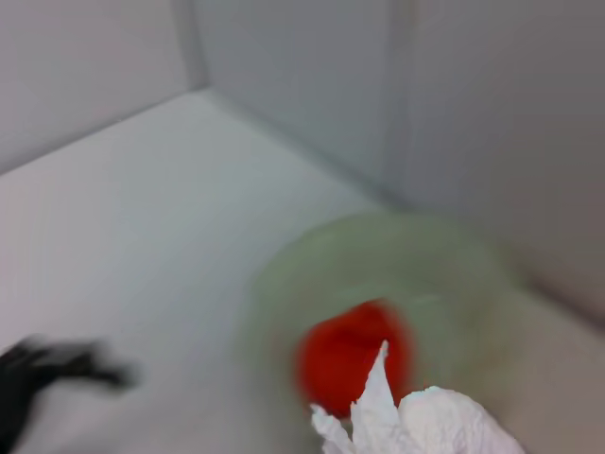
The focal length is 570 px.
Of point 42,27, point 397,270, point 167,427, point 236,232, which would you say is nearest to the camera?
point 167,427

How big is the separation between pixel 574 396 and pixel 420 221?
0.596ft

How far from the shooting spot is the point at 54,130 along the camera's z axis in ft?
2.55

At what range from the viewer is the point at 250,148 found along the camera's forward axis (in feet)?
2.38

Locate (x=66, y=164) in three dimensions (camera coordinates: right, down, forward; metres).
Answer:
(-0.313, -0.083, 0.746)

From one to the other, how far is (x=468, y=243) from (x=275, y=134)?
34.2cm

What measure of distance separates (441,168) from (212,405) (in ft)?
0.96

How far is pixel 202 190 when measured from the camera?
26.42 inches

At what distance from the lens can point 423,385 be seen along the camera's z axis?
1.448ft

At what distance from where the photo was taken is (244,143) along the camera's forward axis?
73.7cm

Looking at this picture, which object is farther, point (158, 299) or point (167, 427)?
point (158, 299)

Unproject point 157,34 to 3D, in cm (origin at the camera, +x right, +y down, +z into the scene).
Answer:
(-21.0, -26.8, 79.9)

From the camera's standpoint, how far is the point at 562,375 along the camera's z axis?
17.44 inches

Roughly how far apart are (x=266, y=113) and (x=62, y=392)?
439 millimetres

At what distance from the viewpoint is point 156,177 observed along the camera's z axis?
0.70 metres

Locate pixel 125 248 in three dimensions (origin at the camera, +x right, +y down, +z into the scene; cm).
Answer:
(-19.5, 2.1, 61.0)

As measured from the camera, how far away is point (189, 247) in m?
0.60

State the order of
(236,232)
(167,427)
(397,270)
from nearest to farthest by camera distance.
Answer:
(167,427), (397,270), (236,232)

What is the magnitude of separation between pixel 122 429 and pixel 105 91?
1.660ft

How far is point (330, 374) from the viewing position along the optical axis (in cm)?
40.7

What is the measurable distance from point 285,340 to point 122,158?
400mm

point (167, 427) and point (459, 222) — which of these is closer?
point (167, 427)

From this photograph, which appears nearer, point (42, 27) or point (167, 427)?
point (167, 427)
